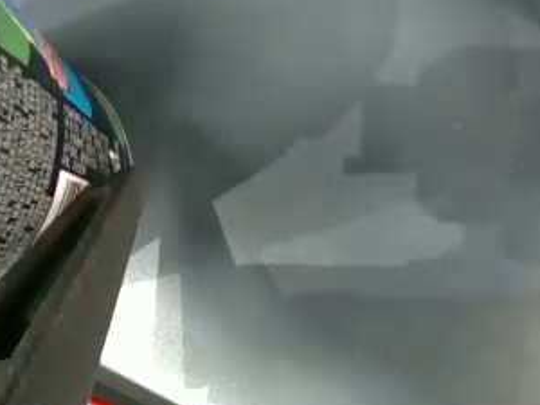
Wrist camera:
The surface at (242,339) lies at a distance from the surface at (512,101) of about 10 cm.
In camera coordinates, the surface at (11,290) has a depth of 9 cm.
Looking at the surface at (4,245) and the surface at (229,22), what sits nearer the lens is the surface at (4,245).
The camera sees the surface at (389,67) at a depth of 16 cm.
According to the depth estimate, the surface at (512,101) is 16 cm from the camera.
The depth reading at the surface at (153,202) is 15 cm.
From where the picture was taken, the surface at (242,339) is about 15 cm away.
